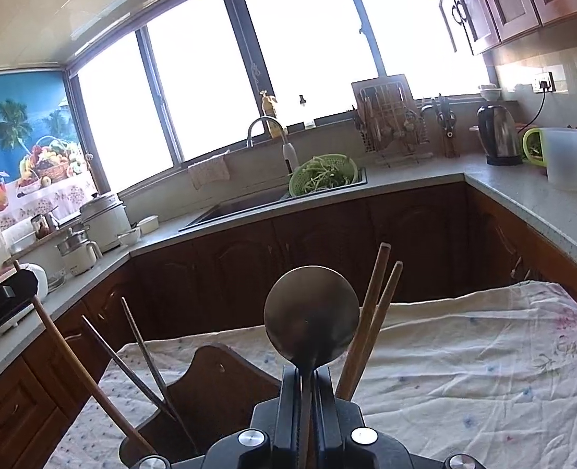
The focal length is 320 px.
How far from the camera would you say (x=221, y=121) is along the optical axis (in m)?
1.856

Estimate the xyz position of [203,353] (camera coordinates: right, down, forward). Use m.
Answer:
(-0.051, 0.068, 0.175)

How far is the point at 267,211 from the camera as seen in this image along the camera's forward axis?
1.169m

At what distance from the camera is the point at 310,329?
10.6 centimetres

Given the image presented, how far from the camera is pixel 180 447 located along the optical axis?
0.187 meters

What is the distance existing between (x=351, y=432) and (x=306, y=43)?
6.275ft

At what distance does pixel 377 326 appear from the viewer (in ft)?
0.434

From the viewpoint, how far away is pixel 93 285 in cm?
112.3

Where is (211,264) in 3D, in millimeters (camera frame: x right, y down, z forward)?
(-318, 119, 1293)

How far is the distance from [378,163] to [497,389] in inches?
51.06

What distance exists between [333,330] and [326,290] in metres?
0.014

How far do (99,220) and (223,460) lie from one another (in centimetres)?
178.6

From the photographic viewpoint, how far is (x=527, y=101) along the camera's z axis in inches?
45.29

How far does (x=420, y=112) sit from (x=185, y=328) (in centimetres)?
147.9

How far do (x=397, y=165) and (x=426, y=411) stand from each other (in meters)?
1.221

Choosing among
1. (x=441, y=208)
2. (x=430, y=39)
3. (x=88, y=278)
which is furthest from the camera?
(x=430, y=39)

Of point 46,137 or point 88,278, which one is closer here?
point 88,278

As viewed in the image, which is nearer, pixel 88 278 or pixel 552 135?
pixel 552 135

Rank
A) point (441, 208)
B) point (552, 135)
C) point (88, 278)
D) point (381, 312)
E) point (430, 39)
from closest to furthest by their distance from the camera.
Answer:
point (381, 312) → point (552, 135) → point (441, 208) → point (88, 278) → point (430, 39)

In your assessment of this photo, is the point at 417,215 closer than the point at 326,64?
Yes

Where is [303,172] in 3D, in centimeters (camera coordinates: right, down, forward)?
(6.7, -27.7, 142.5)

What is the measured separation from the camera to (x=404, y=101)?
1284 mm

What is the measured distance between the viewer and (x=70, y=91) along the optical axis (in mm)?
1839
